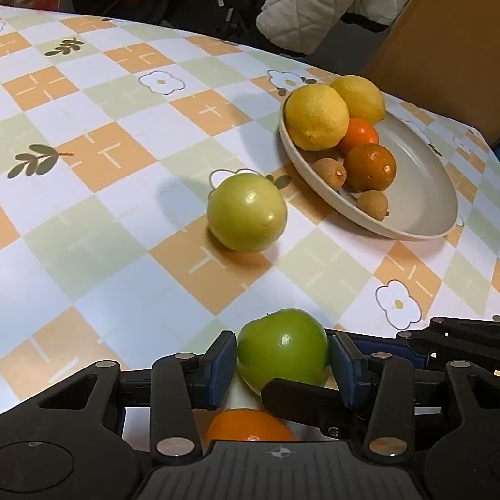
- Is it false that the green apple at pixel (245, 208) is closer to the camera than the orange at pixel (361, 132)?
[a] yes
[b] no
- b
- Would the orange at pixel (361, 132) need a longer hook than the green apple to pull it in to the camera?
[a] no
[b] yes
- b
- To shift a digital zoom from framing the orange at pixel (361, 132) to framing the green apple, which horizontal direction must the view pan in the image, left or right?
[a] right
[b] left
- b
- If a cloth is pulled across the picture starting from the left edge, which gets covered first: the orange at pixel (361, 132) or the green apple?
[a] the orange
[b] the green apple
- b
